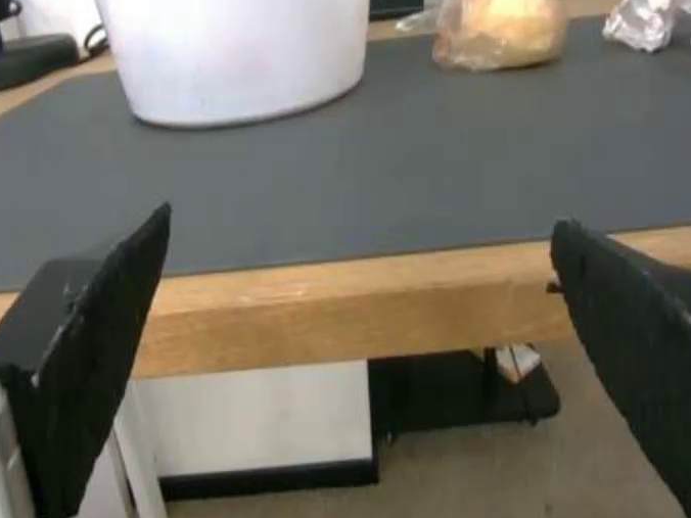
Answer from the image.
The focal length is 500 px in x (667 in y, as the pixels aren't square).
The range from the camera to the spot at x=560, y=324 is 18.7 cm.
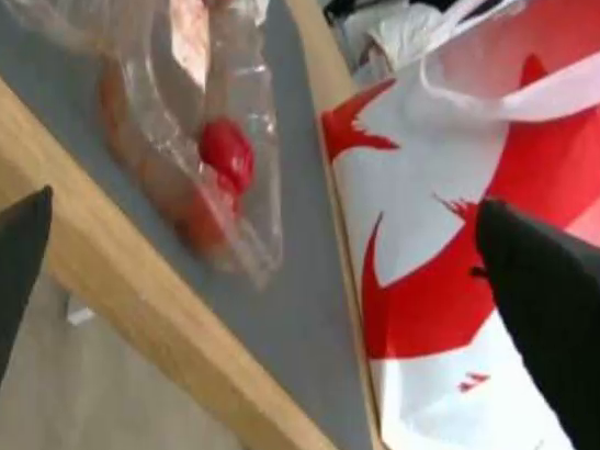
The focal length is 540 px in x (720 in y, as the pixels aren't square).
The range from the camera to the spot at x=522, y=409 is 41.4 cm.
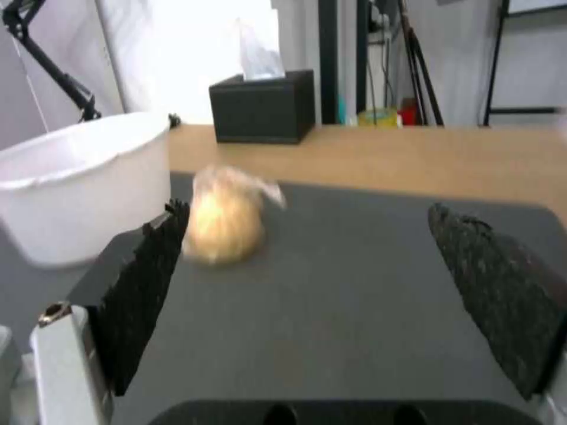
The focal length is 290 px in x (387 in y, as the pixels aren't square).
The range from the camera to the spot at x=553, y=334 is 7.1 cm.
